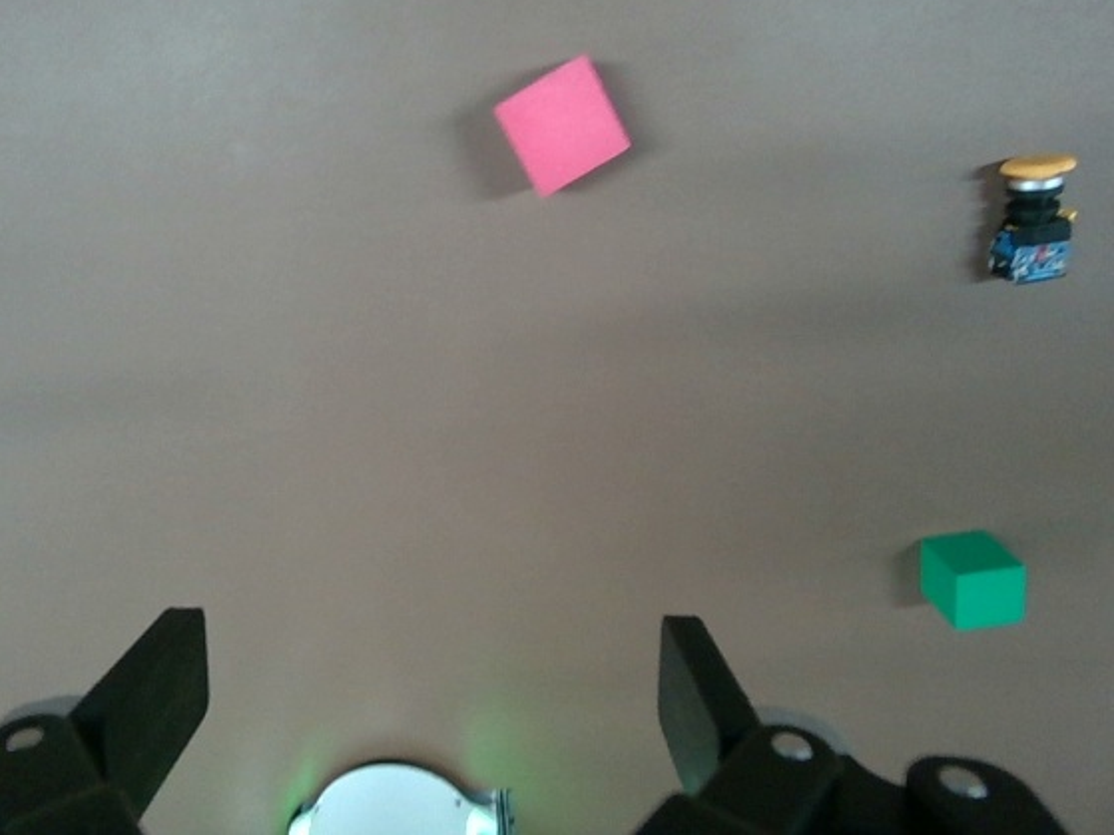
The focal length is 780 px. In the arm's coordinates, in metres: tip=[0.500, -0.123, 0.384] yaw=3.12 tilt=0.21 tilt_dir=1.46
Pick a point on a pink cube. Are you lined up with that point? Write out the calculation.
Pink cube: pixel (562, 126)
Spot straight below the gripper: (477, 291)
Offset right in the image ~ 0.054 m
Offset up in the image ~ 0.109 m
Image right, in the arm's axes = (cos(yaw), sin(yaw)) = (cos(3.12), sin(3.12)) = (-1.000, 0.022)
Image up, in the arm's axes = (-sin(yaw), cos(yaw)) = (-0.022, -1.000)
Move = offset right * image right + offset up * image up = 0.054 * (-1.000, 0.022) + 0.109 * (-0.022, -1.000) = (-0.056, -0.108) m
Goal = tip + move = (0.500, -0.123) + (-0.056, -0.108) = (0.444, -0.231) m
Distance to move = sqrt((-0.056)**2 + (-0.108)**2) = 0.122 m
Lined up (within 0.02 m)? 0.122 >= 0.02, so no
